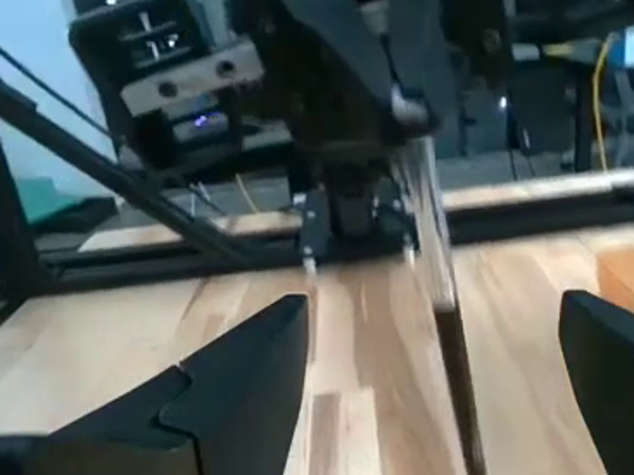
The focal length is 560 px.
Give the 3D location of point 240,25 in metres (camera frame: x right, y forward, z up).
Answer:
(-0.021, 0.160, 0.060)

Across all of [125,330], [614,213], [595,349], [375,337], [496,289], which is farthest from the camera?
[614,213]

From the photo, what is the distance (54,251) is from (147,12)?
57.1cm

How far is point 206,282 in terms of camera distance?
62.3 cm

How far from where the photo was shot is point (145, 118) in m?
0.192

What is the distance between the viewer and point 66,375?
496 millimetres

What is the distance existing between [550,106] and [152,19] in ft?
11.339

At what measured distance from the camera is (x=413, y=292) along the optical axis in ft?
1.739

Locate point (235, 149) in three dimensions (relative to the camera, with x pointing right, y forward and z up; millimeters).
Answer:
(-28, 204, 32)

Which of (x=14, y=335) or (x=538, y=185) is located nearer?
(x=14, y=335)

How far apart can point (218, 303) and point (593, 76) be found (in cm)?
203.3

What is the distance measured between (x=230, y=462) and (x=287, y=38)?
123mm

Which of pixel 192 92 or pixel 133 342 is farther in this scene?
pixel 133 342

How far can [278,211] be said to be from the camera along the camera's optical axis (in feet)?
2.540

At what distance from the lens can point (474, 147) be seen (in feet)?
11.722

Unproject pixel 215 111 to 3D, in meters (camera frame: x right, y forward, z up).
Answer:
(-0.034, 0.195, 0.043)

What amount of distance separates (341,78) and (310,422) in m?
0.310

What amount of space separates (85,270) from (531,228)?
49.9 centimetres

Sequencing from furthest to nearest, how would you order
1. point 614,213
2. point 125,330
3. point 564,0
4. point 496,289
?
point 614,213 → point 125,330 → point 496,289 → point 564,0

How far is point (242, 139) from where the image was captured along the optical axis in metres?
0.204

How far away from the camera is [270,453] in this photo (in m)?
0.084

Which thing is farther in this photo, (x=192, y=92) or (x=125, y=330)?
(x=125, y=330)

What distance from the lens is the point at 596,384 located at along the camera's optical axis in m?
0.086
